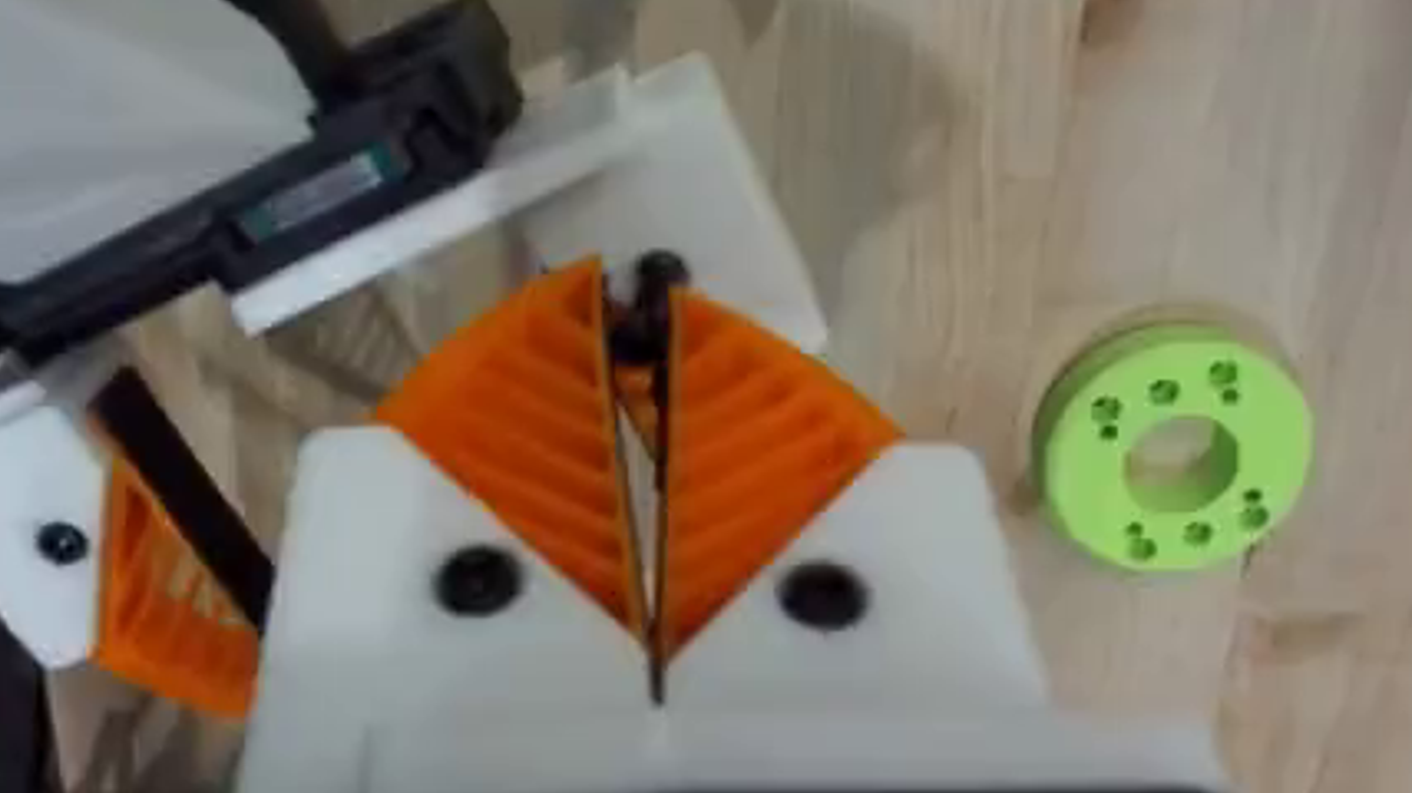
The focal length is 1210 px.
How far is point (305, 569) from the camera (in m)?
0.139
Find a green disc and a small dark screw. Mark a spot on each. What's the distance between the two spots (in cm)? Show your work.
Green disc: pixel (1168, 421), depth: about 41.7 cm
Small dark screw: pixel (477, 573), depth: about 14.0 cm
Gap across the image: about 20.4 cm
Depth gap = 41.7 - 14.0 = 27.7 cm
Distance = sqrt(gap across the image^2 + depth gap^2) = sqrt(20.4^2 + 27.7^2) = 34.4 cm
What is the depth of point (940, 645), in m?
0.132
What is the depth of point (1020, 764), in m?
0.101
